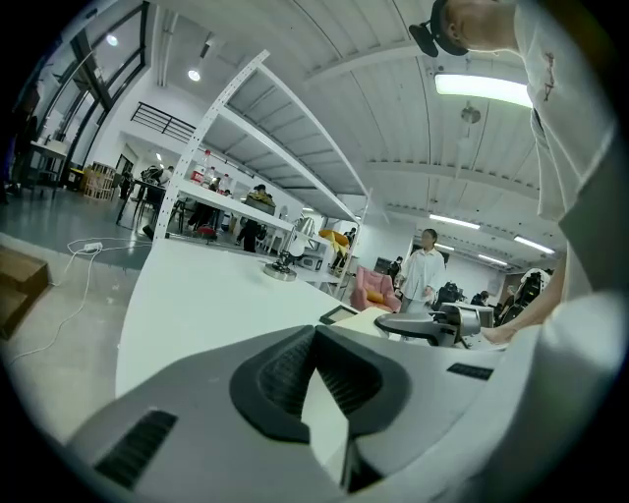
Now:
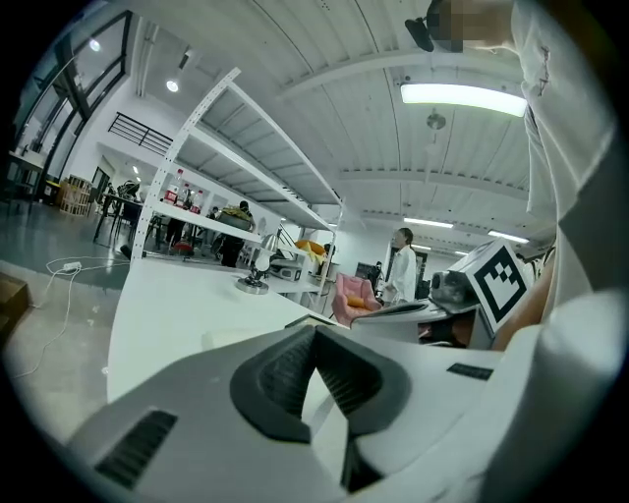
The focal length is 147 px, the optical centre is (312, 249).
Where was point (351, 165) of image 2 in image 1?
[379, 156]
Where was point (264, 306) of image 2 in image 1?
[293, 293]
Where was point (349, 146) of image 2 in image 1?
[378, 136]
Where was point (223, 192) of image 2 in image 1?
[246, 179]
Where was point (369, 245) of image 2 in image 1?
[391, 240]
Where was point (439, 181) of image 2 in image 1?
[469, 178]
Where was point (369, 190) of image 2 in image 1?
[395, 182]
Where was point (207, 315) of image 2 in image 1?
[236, 300]
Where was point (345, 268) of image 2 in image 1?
[364, 262]
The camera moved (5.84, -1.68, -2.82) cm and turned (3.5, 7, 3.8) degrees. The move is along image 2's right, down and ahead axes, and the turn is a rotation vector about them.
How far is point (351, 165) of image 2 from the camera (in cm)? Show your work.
Match in image 1: (379, 156)
Lens distortion: too large to triangulate
Estimated depth: about 248.8 cm
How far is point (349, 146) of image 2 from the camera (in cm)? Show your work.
Match in image 1: (378, 136)
Lens distortion: too large to triangulate
Estimated depth: about 203.0 cm
